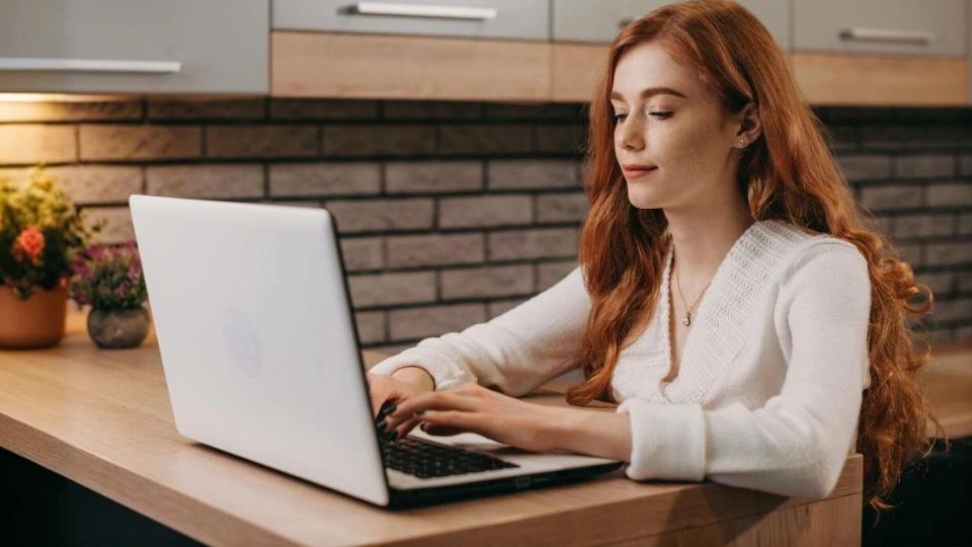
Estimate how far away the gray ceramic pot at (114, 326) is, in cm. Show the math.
Edge pixels: (86, 327), (151, 326)
Real size ~ 10.9 cm
Apparent size = sqrt((151 - 86)**2 + (327 - 326)**2) = 65 px
Focal length ~ 1370 px
Distance from the camera = focal length * real size / apparent size = 1370 * 10.9 / 65 = 229.7 cm
